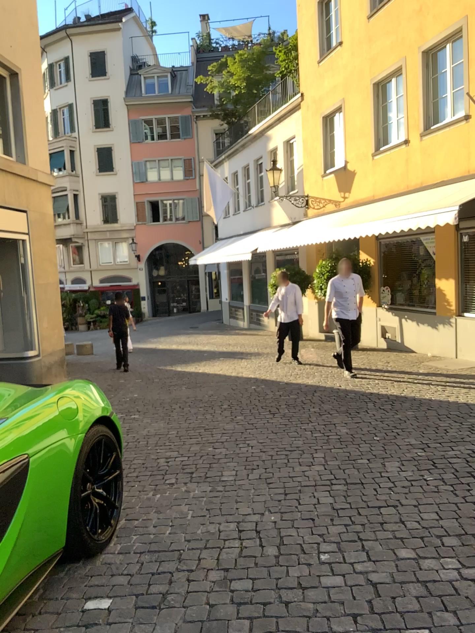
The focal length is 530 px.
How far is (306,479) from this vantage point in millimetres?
3719

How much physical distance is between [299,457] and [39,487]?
2.37 metres

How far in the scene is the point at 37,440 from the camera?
235 cm

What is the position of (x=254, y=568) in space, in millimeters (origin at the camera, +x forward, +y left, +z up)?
(2539, -89, -1249)

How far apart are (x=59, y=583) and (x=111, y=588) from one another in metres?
0.29

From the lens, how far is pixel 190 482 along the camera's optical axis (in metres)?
3.84

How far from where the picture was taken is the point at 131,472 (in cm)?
415

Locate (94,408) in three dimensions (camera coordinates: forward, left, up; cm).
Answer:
(271, 73, -51)

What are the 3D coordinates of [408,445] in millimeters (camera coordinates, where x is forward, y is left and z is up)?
(4215, -1374, -1085)

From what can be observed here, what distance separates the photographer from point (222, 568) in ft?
8.42

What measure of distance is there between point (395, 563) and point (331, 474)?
1306 millimetres

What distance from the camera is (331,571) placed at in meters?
2.46

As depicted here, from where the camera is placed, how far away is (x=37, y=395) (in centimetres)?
267

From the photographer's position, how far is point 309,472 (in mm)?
3863

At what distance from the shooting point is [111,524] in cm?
302
